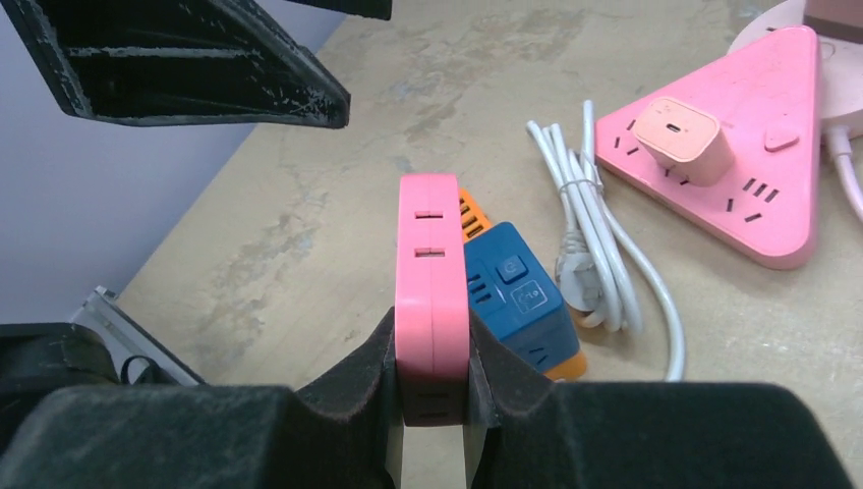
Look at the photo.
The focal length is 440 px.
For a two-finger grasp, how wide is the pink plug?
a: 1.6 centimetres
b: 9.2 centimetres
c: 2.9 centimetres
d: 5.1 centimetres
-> a
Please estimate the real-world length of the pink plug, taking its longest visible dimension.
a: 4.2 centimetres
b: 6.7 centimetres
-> b
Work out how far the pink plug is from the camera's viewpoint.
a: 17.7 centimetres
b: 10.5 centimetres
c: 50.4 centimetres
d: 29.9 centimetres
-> b
